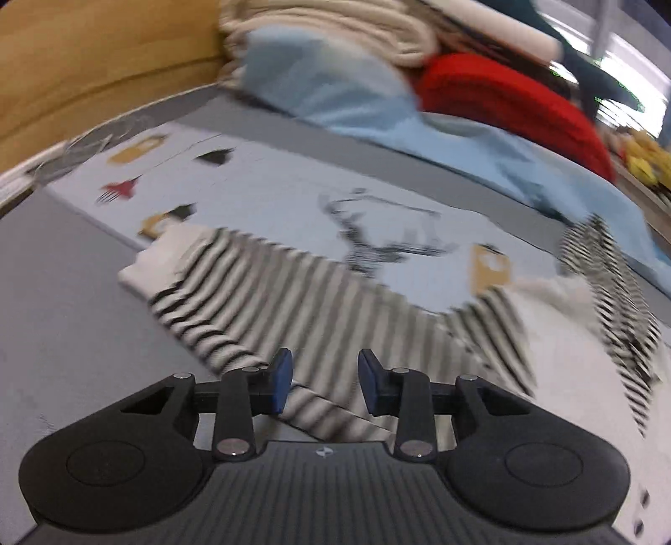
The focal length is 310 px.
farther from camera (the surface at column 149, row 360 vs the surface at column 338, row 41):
surface at column 338, row 41
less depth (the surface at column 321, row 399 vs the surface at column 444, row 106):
surface at column 321, row 399
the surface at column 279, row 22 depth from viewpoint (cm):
53.9
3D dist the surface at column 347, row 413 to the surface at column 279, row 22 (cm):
79.2
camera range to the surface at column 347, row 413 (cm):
18.1
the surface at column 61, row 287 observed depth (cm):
23.5
